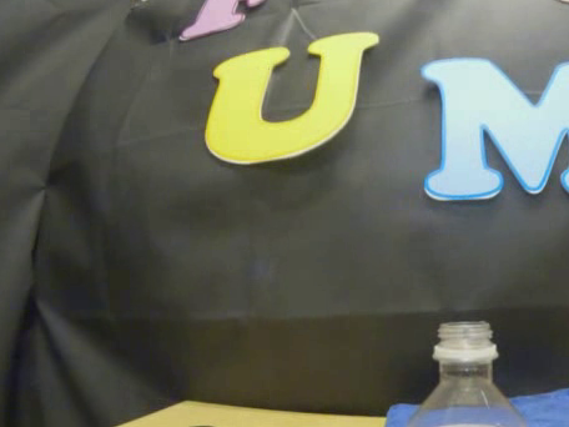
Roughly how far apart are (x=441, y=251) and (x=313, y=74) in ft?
1.509

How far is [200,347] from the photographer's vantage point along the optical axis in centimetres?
66.6

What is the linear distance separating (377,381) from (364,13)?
2.695ft

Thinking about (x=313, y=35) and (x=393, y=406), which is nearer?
(x=393, y=406)

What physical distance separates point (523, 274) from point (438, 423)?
437mm

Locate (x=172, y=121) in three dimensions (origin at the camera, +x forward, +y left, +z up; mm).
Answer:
(839, 255, 233)

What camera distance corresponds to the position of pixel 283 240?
2.140ft

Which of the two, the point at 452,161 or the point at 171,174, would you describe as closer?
the point at 452,161

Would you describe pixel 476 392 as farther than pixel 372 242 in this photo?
No

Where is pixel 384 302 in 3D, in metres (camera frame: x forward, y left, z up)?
(0.562, -0.147, -0.150)

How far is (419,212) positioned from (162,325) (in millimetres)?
508

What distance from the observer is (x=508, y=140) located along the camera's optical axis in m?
0.555

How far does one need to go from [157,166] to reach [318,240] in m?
0.407

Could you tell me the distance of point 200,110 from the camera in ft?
2.687

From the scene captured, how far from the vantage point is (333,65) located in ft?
2.400

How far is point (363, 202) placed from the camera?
622 mm

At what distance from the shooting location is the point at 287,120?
0.725m

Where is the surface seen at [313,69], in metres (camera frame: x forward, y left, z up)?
(0.749, -0.033, 0.323)

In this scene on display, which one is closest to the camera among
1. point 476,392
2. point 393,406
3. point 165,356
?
point 476,392

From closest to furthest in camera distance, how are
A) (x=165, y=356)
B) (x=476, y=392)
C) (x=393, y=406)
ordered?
1. (x=476, y=392)
2. (x=393, y=406)
3. (x=165, y=356)

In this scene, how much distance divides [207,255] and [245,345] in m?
0.187

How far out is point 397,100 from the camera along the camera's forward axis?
65.9 cm

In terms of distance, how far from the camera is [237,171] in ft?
2.388
